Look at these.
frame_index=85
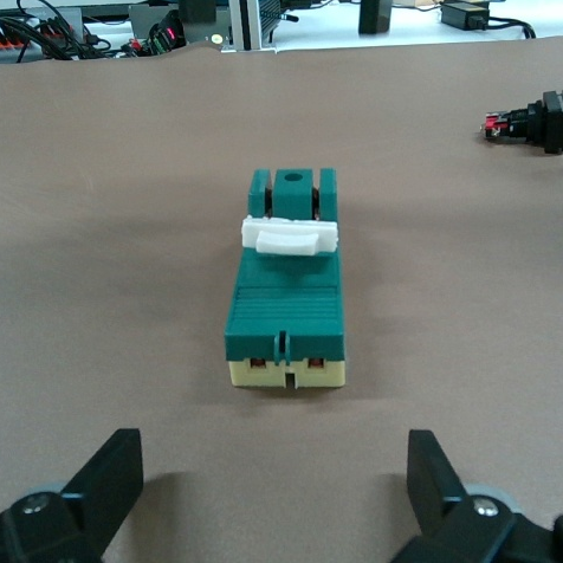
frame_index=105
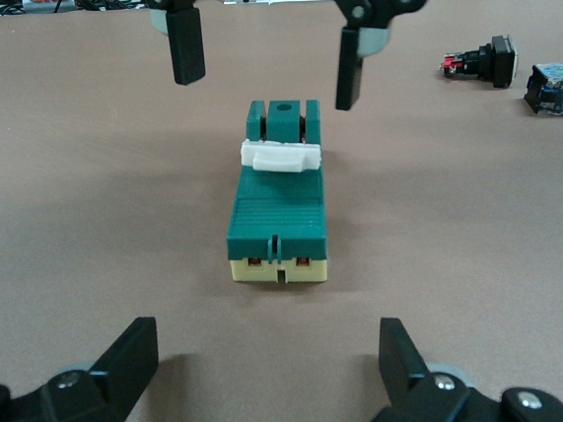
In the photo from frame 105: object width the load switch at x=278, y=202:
4.2 cm.
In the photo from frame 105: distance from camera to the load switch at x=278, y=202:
17.8 cm.
